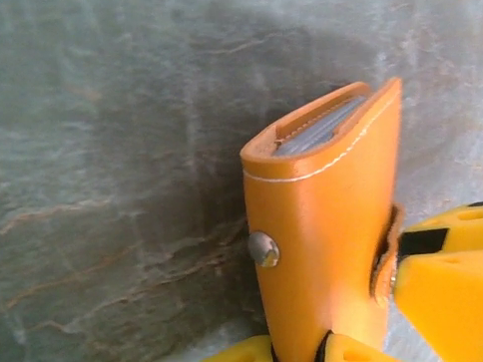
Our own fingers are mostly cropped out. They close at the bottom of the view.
**Question:** The silver snap @ column 261, row 245 — how much sideways and how much up or down to line up? A rough figure will do.
**Answer:** 0.01 metres left; 0.04 metres up.

